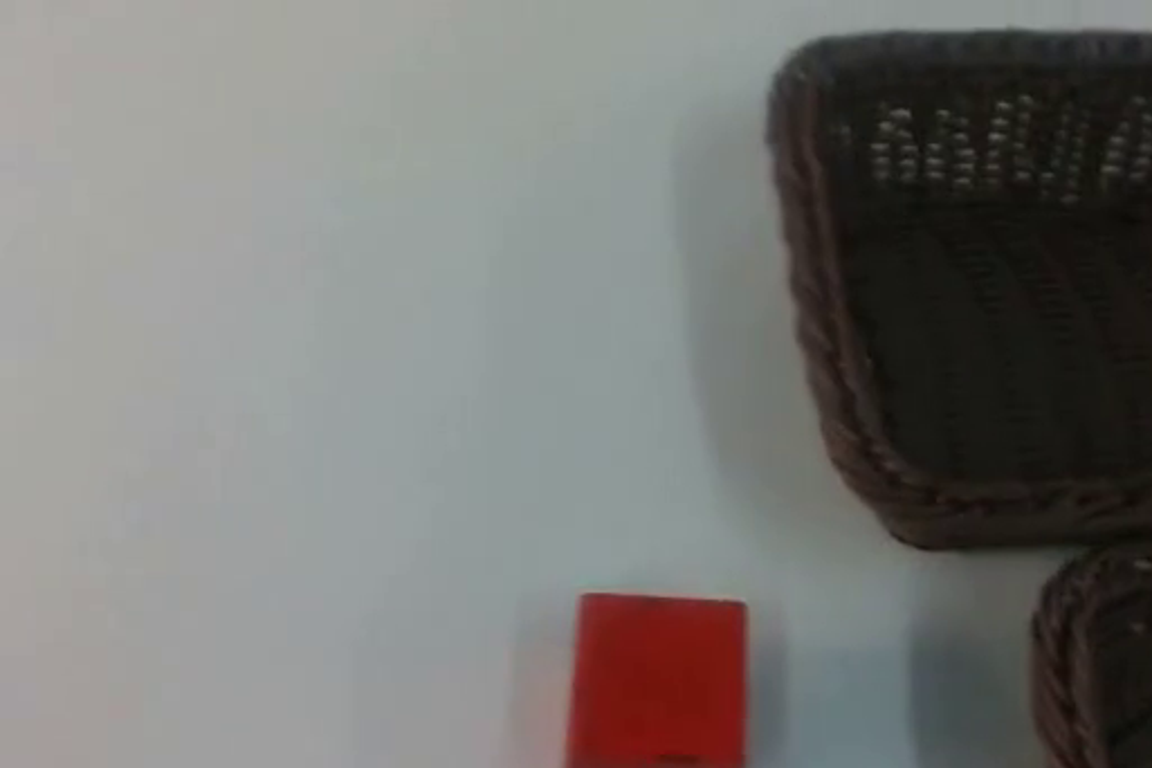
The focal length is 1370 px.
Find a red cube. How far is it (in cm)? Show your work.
Location: (661, 686)
Endpoints: (573, 698), (744, 708)
Apparent span = sqrt((744 - 573)**2 + (708 - 698)**2) = 171 px
Real span ~ 4.7 cm
Depth = focal length * real span / apparent span = 1370 * 4.7 / 171 = 37.7 cm
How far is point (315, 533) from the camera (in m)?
0.438
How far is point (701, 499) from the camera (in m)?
0.463
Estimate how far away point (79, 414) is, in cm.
44.6
